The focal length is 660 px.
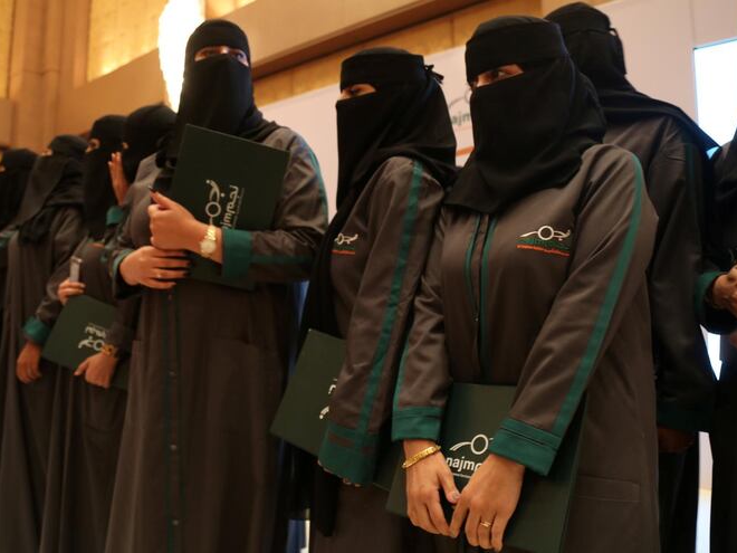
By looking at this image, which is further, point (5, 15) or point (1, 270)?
point (5, 15)

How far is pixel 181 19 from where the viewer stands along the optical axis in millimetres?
6088

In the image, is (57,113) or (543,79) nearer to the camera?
(543,79)

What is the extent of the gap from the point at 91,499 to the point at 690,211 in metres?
2.00

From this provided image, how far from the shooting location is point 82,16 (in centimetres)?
804

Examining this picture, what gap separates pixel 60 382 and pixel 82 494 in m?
0.42

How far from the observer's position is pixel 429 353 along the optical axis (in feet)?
4.09

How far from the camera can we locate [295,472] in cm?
157

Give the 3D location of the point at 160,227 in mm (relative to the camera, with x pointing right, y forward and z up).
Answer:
(-509, 1596, 120)

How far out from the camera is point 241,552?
5.45ft

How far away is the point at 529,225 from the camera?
1.18m

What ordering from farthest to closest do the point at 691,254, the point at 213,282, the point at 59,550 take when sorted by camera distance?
the point at 59,550
the point at 213,282
the point at 691,254

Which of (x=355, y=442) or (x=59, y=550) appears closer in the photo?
(x=355, y=442)

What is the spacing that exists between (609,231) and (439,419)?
43cm

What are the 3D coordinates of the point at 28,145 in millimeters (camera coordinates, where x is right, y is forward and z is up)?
(-4200, 7989, 1614)

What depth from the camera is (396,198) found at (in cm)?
139

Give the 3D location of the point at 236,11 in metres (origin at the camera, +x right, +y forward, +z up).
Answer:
(-1.14, 5.64, 2.27)

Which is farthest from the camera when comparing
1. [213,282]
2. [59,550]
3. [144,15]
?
[144,15]

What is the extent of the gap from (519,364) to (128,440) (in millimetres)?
1113

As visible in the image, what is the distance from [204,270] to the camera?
65.7 inches

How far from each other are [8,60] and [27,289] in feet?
23.2

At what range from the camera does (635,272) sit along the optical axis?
1.11 meters

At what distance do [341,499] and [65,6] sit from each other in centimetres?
882
